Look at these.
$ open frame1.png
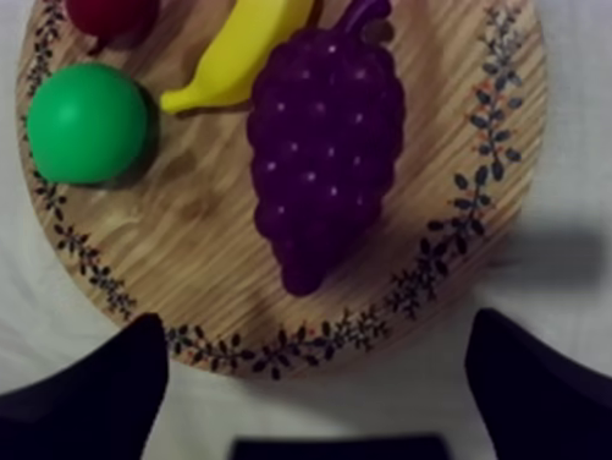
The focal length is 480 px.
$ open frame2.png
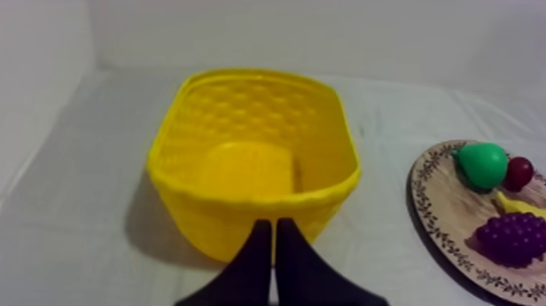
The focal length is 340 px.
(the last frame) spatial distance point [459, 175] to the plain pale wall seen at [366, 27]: 36.0 centimeters.
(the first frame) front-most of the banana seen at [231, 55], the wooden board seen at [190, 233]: The banana.
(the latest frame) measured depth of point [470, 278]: 32.3 centimeters.
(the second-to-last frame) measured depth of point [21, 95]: 28.3 centimeters.
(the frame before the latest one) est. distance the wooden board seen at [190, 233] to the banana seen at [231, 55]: 10.8 centimeters.
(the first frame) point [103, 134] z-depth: 22.5 centimeters.
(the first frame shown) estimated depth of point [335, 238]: 20.2 centimeters.
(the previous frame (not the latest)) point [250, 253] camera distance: 25.9 centimeters.
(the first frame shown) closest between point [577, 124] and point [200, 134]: Point [577, 124].
